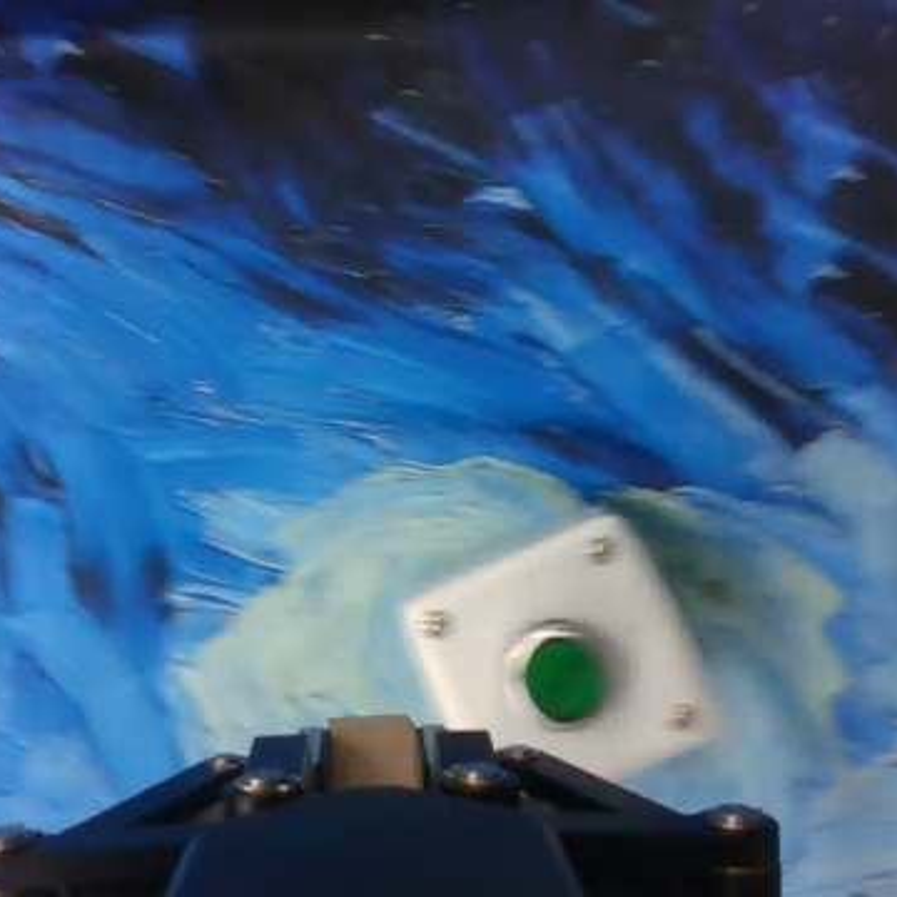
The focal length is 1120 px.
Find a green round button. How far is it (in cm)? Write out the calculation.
Pixel: (566, 654)
Opposite edges: (550, 641), (583, 719)
Size in pixels = √((583 − 550)² + (719 − 641)²) = 85 px
Actual size ≈ 2.2 cm
Distance = focal length × actual size ÷ size in pixels = 1120 × 2.2 ÷ 85 = 29.0 cm
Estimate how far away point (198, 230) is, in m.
0.392
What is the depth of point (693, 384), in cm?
38.0
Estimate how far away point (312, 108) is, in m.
0.388
